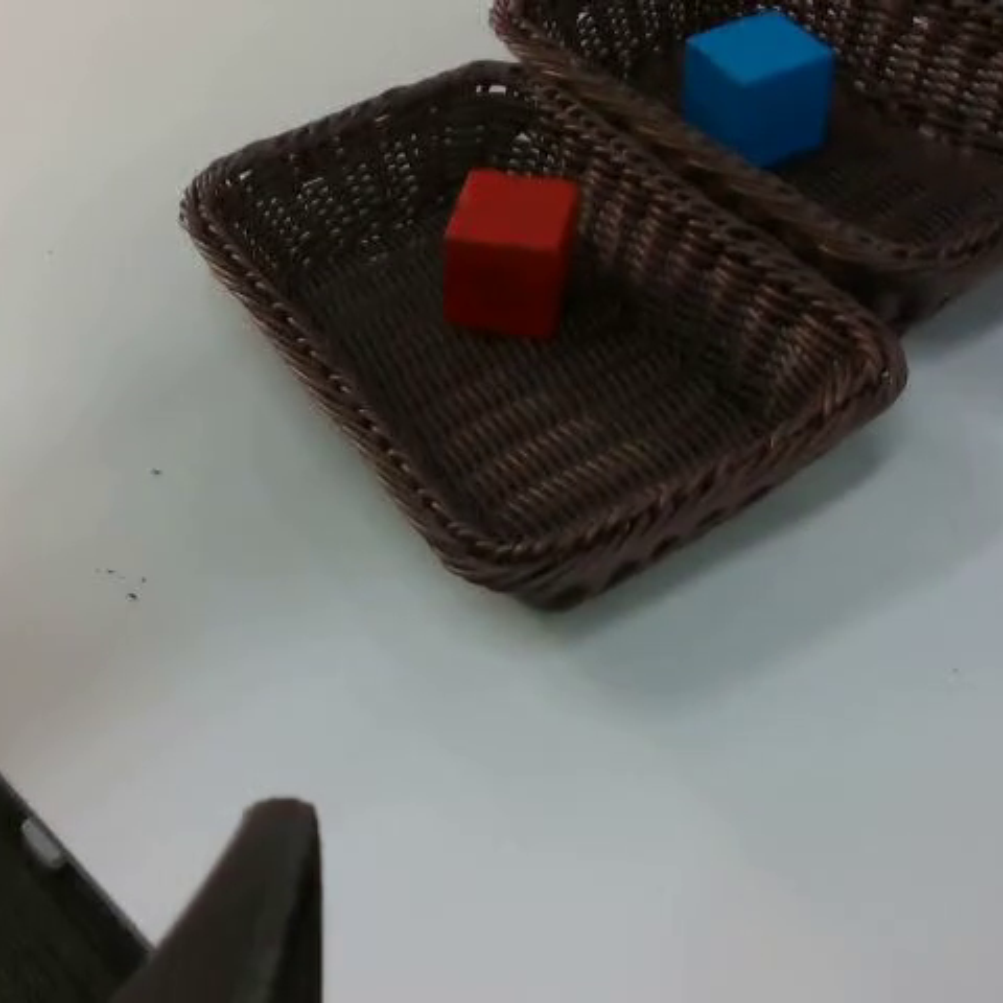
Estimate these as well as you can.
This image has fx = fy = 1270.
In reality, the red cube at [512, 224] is 2.0 inches wide.
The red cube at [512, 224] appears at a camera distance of 21.3 inches.
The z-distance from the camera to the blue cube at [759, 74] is 23.1 inches.
